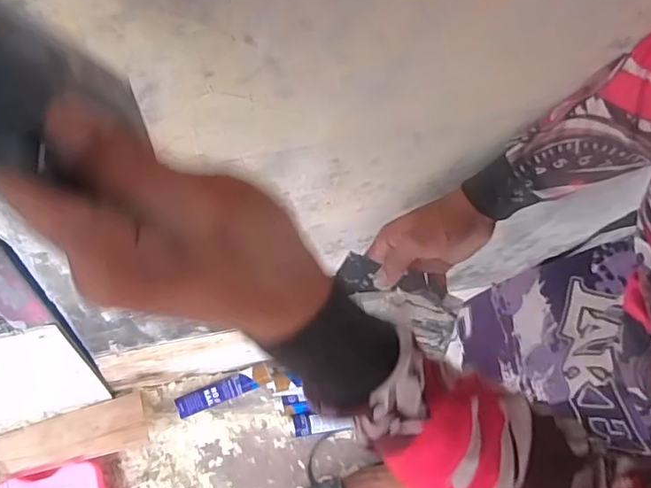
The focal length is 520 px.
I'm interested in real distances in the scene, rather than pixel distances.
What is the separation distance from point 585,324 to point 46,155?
54.1 centimetres

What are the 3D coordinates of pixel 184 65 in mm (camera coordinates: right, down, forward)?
(-85, -106, 309)

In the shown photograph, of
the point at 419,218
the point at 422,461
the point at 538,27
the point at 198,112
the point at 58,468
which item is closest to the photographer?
the point at 422,461

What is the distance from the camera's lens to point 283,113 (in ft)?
1.239

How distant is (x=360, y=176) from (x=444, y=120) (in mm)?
86

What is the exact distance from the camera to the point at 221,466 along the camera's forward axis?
3.555ft

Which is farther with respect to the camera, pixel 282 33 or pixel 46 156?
pixel 282 33

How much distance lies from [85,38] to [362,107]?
0.206m

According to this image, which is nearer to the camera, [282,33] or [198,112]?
[282,33]

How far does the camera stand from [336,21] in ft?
1.035

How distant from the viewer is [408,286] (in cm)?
56.1

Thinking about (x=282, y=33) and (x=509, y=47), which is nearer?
(x=282, y=33)

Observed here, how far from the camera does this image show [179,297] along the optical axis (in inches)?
7.16

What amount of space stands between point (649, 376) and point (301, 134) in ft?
1.076

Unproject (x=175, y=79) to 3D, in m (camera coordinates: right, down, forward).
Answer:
(-0.093, -0.101, 0.316)

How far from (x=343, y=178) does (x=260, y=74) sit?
0.571 ft

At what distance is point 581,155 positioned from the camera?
46.3 centimetres

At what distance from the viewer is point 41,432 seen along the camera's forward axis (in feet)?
3.227

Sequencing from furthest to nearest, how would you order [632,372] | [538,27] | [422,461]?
[632,372] > [538,27] > [422,461]

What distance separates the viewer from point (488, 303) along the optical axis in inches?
29.82

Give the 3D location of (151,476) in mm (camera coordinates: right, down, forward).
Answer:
(-370, 494, 1042)

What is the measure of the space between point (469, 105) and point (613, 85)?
0.100 metres

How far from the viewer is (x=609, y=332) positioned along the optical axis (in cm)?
51.1
